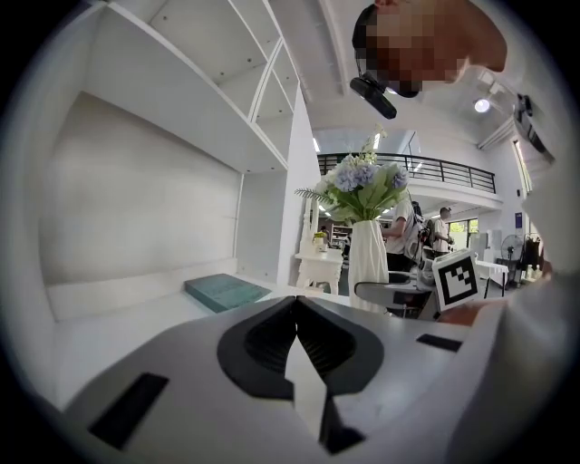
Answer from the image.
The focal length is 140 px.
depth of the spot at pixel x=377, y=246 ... 198 mm.
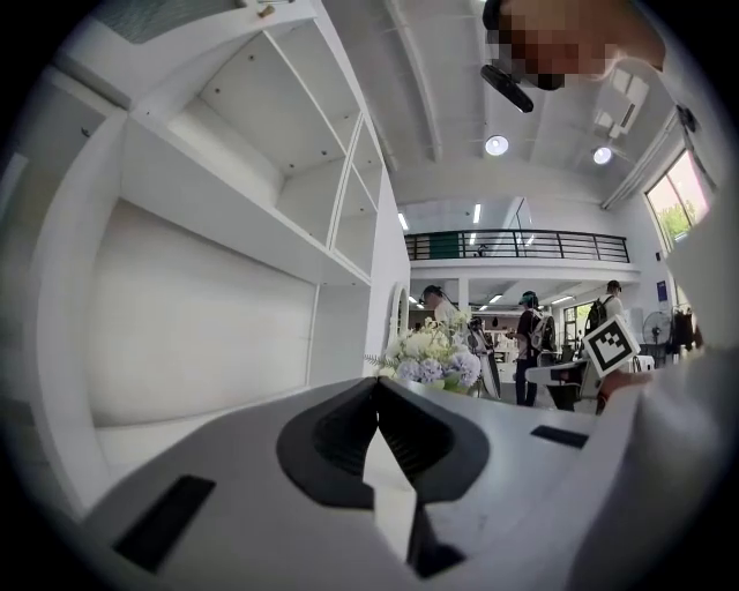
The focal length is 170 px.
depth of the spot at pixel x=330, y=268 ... 485 mm.
